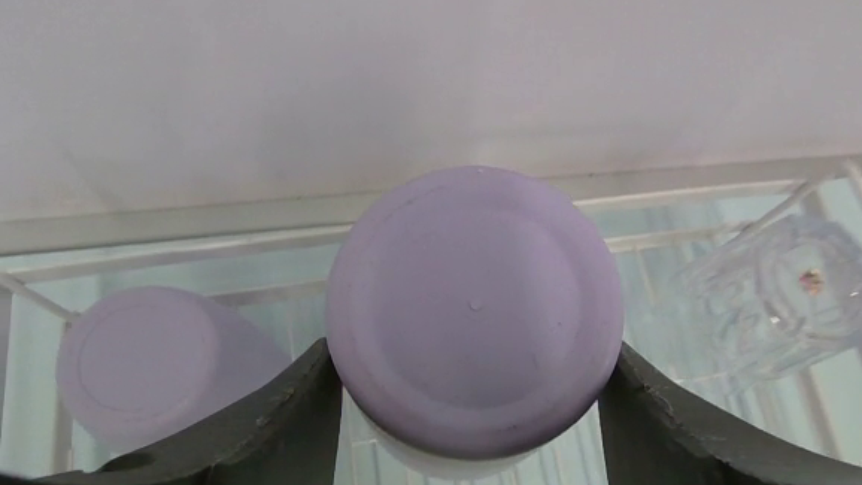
(1) The upside-down lavender cup: how wide? Give it in inches. Return JSON.
Solution: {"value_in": 2.3}
(2) What distance separates the upside-down lavender cup from the camera? Give it in inches. Return JSON.
Solution: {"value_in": 4.5}
